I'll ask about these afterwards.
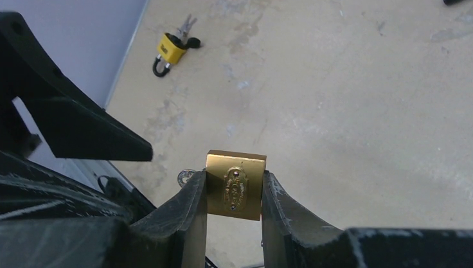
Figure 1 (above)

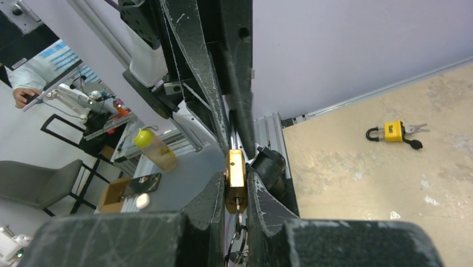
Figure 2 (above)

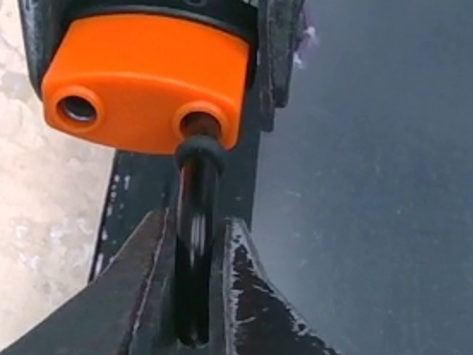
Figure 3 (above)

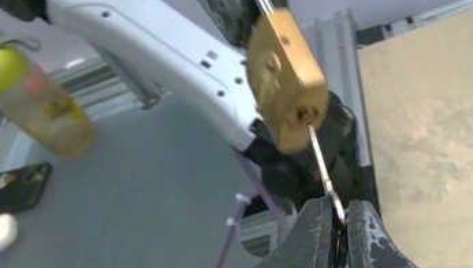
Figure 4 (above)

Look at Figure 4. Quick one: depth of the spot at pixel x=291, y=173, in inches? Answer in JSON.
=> {"result_in": 19.8}
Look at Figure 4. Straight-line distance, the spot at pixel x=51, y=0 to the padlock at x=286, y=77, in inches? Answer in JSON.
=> {"result_in": 15.1}
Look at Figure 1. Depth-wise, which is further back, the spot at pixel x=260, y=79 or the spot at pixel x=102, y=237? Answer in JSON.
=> {"result": "spot at pixel x=260, y=79"}
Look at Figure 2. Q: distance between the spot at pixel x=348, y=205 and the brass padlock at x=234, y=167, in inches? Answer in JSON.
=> {"result_in": 18.3}
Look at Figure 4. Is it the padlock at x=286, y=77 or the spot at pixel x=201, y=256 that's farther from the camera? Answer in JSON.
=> {"result": "spot at pixel x=201, y=256"}
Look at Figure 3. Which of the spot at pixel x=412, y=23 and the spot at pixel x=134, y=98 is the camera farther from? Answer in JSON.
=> {"result": "spot at pixel x=412, y=23"}
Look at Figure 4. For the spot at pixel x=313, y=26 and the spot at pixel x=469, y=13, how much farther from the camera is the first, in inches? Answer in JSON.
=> {"result_in": 4.6}
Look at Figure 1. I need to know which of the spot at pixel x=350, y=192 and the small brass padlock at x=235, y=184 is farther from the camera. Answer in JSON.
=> {"result": "spot at pixel x=350, y=192"}
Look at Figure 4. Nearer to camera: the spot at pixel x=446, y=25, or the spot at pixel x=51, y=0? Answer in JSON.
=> {"result": "spot at pixel x=51, y=0"}
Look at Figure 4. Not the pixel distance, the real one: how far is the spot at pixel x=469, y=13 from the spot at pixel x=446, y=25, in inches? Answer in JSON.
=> {"result_in": 1.3}
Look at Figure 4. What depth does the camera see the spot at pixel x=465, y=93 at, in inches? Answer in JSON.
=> {"result_in": 23.8}
